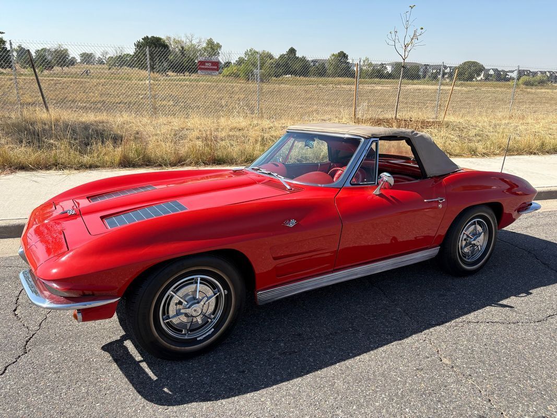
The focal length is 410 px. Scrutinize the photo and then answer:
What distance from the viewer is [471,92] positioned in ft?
104

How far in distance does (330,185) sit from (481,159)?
7.50 m

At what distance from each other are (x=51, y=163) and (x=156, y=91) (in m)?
12.1

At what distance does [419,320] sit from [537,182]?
5502 mm

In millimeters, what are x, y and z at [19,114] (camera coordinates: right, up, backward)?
(-5392, 1958, -8547)

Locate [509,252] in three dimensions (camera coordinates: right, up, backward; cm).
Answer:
(250, -47, -446)

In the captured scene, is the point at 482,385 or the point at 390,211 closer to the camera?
the point at 482,385

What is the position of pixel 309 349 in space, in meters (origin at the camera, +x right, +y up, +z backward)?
(0.21, -0.92, -2.70)

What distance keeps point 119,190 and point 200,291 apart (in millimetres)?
1296

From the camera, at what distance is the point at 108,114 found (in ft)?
37.6

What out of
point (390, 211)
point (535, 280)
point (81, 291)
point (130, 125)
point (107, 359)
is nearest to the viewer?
point (81, 291)

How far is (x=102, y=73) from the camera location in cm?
1461

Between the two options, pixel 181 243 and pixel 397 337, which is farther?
pixel 397 337

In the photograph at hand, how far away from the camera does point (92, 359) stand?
2.57 meters

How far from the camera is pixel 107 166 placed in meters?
7.49

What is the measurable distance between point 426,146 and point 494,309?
147 cm

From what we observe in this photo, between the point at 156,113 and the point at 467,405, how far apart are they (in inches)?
458

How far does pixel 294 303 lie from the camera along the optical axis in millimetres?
3305

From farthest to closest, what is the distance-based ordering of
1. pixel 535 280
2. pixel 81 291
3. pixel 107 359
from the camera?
pixel 535 280
pixel 107 359
pixel 81 291

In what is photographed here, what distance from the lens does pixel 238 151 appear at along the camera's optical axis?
27.2 ft

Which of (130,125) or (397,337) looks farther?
(130,125)

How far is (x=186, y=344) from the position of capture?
2.55m

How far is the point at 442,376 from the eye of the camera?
2.46 m
